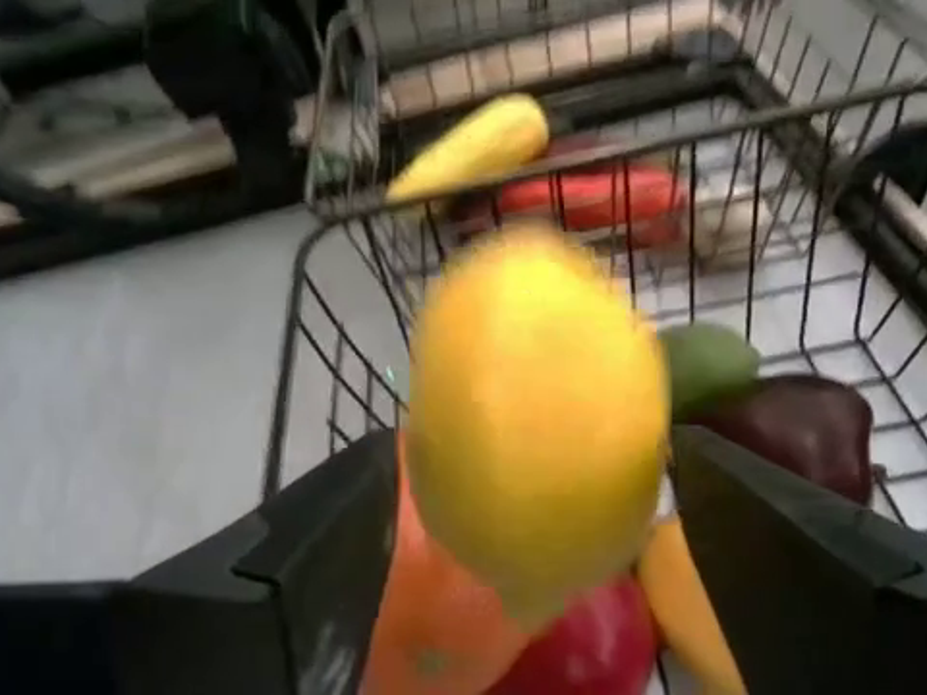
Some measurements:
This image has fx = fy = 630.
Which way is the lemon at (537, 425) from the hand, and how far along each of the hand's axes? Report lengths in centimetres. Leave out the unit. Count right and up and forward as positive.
-0.2, +1.1, -1.0

